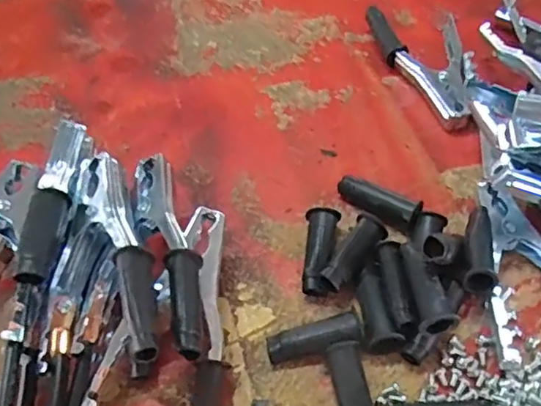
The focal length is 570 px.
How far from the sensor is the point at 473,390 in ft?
1.121

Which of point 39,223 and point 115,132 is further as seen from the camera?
point 115,132

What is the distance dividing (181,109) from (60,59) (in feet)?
0.433

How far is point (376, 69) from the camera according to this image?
519 millimetres

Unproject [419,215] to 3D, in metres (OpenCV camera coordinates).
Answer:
(0.107, 0.009, 0.405)

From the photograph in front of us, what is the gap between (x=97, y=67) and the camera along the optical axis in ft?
1.752

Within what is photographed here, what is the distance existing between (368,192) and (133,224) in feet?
0.557

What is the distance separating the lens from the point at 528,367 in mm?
348

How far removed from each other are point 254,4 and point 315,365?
37.9cm

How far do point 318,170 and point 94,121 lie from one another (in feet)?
0.642

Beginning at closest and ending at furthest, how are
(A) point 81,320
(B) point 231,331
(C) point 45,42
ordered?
(A) point 81,320
(B) point 231,331
(C) point 45,42

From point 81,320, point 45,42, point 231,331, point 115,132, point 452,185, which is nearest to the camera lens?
point 81,320

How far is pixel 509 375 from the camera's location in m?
0.345

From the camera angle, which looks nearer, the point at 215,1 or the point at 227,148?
the point at 227,148

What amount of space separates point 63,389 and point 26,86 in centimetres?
30.9

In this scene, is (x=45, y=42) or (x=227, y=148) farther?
(x=45, y=42)

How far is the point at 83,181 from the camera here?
0.375 m

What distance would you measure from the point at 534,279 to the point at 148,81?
0.361 metres

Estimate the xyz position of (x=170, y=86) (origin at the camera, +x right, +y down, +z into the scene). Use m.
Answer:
(-0.089, -0.105, 0.515)

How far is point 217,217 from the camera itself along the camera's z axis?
37.5 cm

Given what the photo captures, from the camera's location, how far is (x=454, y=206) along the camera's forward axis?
16.79 inches

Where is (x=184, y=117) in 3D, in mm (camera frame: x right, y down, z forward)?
(-74, -73, 492)

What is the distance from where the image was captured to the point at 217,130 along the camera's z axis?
481 mm
